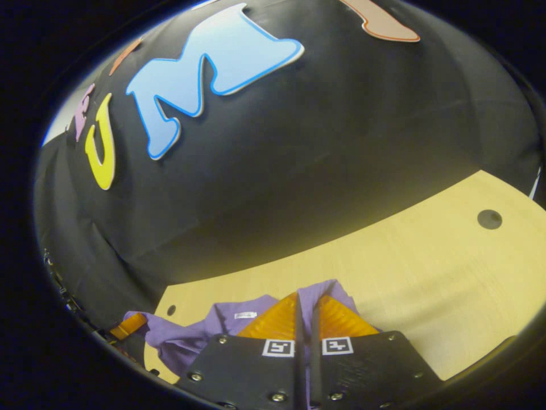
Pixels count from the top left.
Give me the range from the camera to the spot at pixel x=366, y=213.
It's roughly 289 millimeters from the lens.

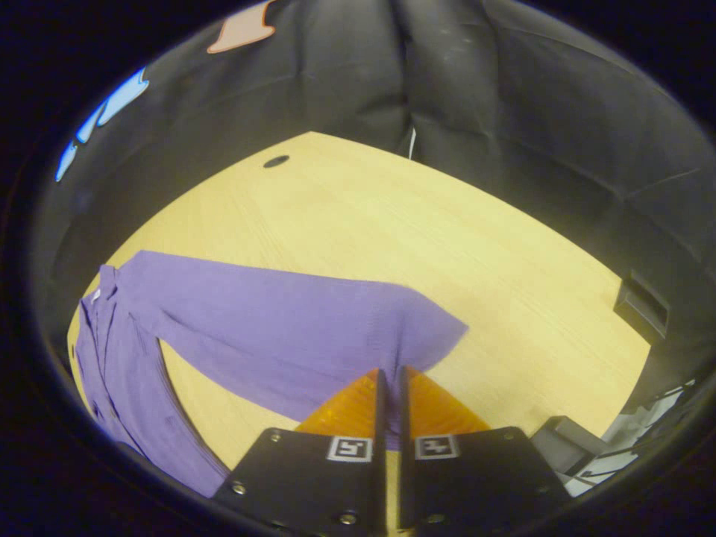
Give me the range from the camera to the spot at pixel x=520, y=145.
It's roughly 422 millimeters from the lens.

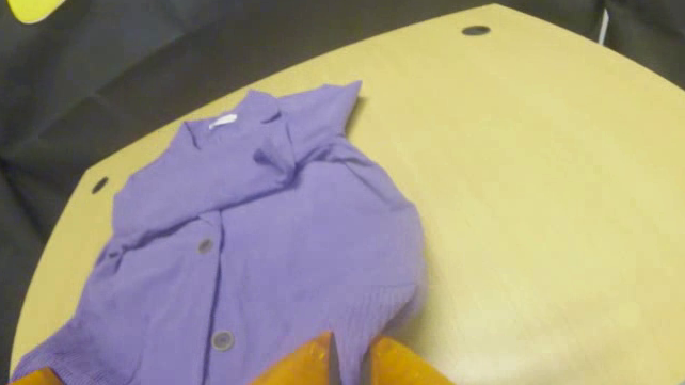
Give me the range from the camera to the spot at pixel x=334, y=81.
It's roughly 529 millimeters from the lens.

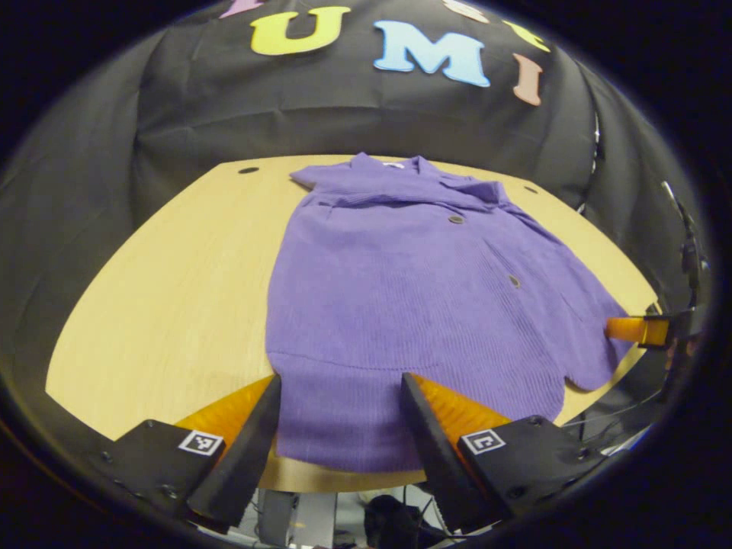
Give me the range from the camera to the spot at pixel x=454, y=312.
It's roughly 227 millimeters from the lens.

